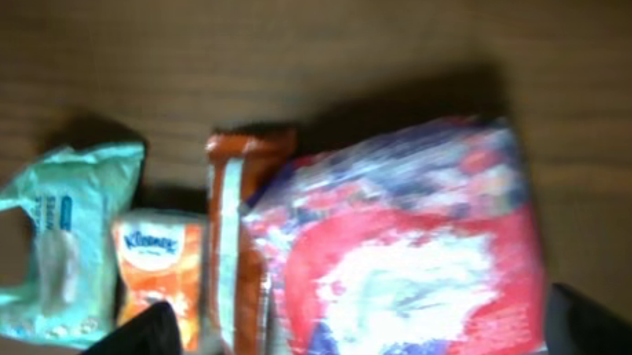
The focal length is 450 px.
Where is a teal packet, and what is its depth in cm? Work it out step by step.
Position in the image: (72, 190)
Edges: (25, 340), (60, 149)
Size in the image = √((60 − 25)² + (340 − 149)²) = 194 px
Physical size ≈ 10.4 cm
Depth = focal length × physical size ÷ size in the image = 450 × 10.4 ÷ 194 = 24.1 cm
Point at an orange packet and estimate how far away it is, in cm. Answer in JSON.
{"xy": [247, 154], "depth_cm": 23.9}
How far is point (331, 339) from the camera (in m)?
0.21
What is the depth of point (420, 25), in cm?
23.8
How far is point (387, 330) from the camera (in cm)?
20.3
